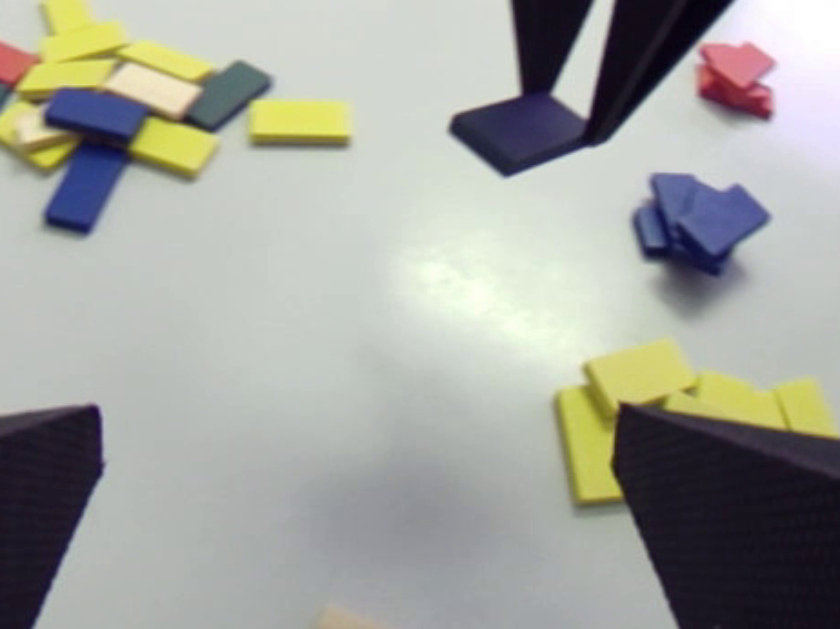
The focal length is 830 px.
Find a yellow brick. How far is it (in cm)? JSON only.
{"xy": [286, 120], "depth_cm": 34.7}
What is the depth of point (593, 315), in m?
0.297
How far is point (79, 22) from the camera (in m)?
0.388
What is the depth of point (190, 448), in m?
0.255
